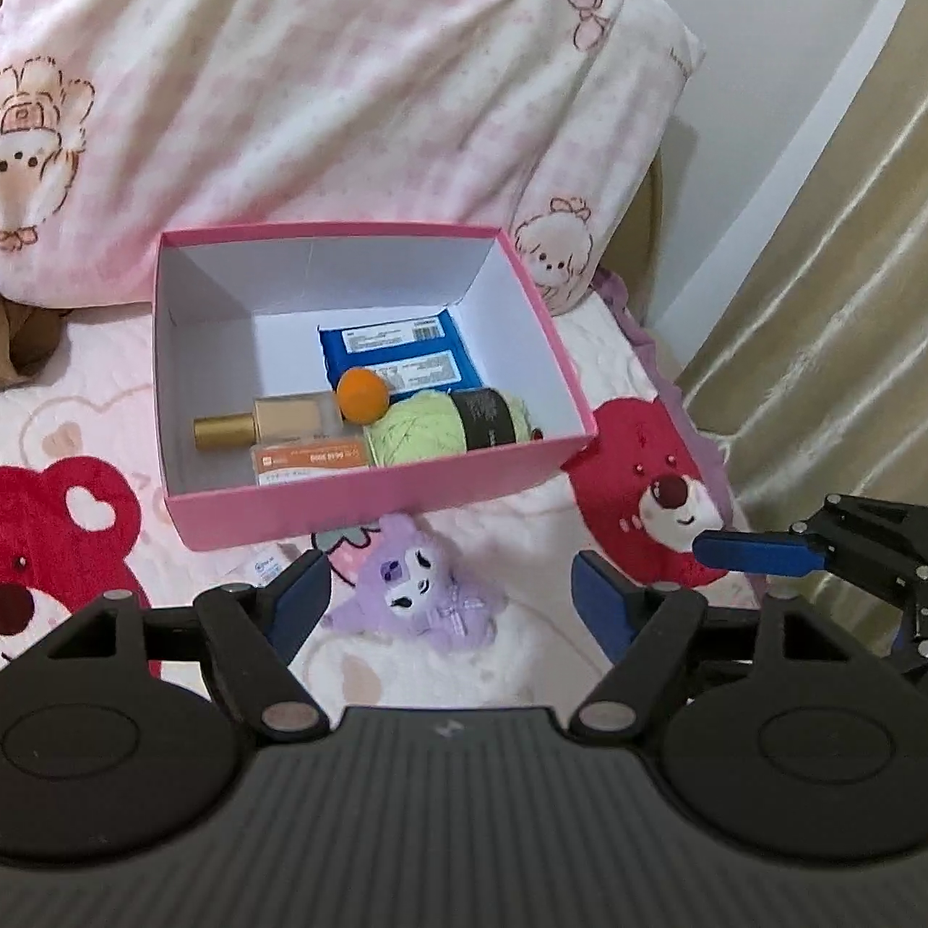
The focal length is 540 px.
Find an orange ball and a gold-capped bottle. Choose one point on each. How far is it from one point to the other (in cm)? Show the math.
Orange ball: at (363, 394), depth ≈ 40.0 cm
Gold-capped bottle: at (267, 423), depth ≈ 37.6 cm
Gap in the image plane ≈ 7.0 cm
Depth gap = 40.0 − 37.6 = 2.4 cm
Straight-line distance = √(gap in the image plane² + depth gap²) = √(7.0² + 2.4²) = 7.4 cm
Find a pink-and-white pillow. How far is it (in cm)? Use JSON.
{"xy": [296, 134], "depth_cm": 34.8}
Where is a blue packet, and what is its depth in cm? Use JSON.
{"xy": [397, 350], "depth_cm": 46.2}
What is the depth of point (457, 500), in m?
0.41
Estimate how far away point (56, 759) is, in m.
0.04
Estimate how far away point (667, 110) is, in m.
0.44
